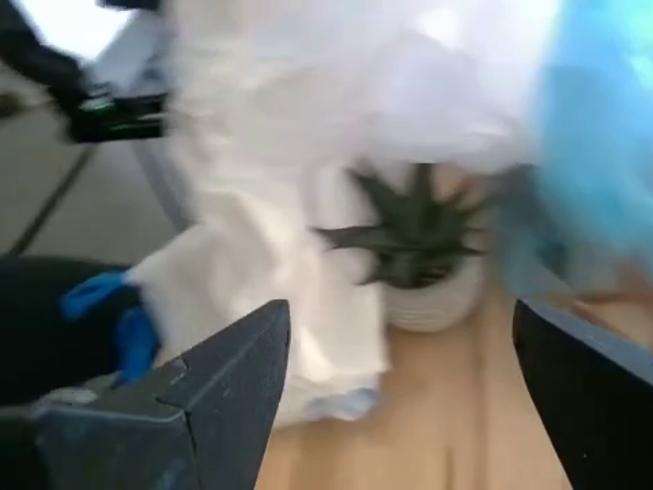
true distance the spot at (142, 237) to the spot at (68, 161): 0.751 metres
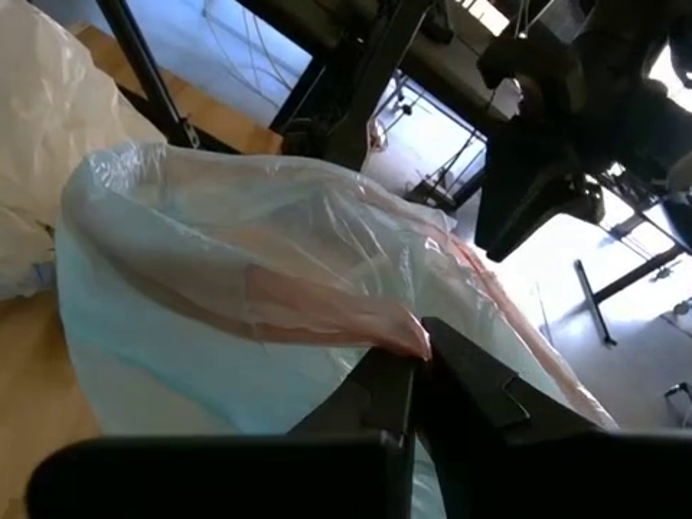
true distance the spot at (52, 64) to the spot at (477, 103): 0.683 metres
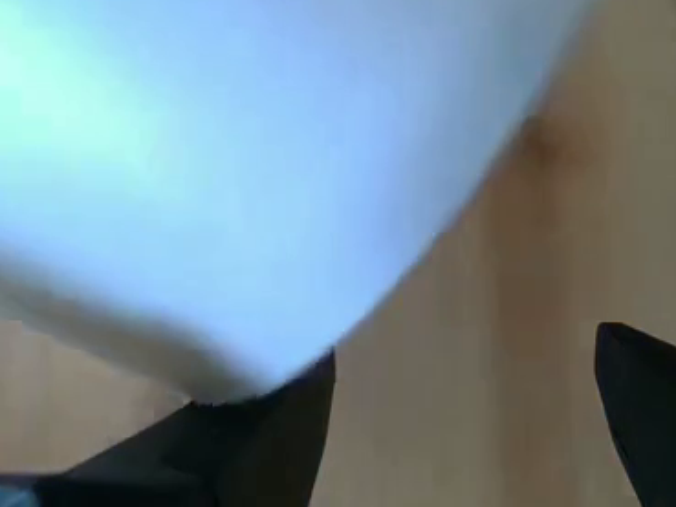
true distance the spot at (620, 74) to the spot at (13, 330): 0.248 metres
